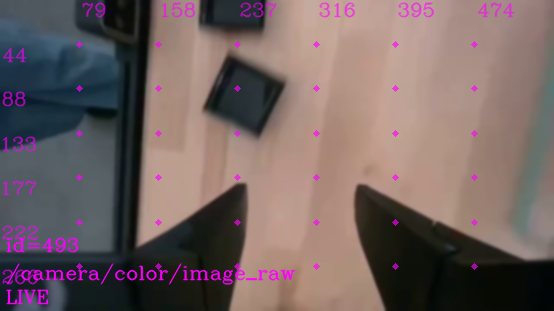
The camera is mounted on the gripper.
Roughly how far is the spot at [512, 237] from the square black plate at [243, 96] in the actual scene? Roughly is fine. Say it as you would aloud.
thirty centimetres

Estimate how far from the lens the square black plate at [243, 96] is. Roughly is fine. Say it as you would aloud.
twenty-eight centimetres

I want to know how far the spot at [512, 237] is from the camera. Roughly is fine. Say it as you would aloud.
twenty-seven centimetres

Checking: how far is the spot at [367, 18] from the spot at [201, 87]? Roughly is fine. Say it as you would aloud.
seventeen centimetres

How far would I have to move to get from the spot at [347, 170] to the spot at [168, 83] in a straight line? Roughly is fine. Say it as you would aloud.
twenty centimetres

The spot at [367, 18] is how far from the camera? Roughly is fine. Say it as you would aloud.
twenty-six centimetres

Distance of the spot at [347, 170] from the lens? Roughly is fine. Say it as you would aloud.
twenty-eight centimetres

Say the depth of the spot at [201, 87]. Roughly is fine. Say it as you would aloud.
twenty-nine centimetres

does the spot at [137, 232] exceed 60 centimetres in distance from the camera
no

